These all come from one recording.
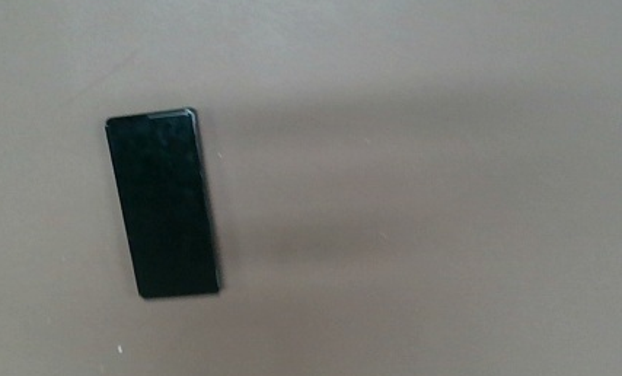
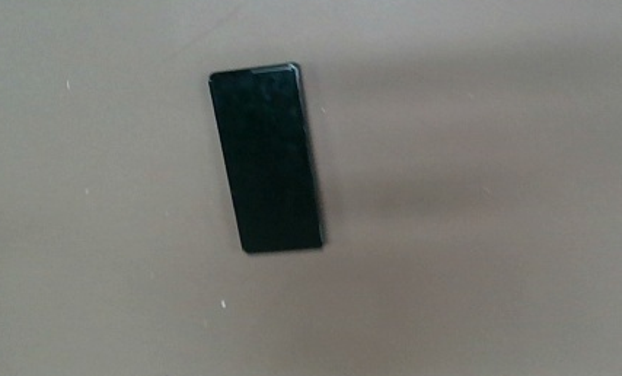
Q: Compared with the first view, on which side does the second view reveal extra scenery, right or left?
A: Left.
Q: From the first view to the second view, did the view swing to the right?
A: No.
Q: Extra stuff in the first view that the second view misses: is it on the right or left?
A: Right.
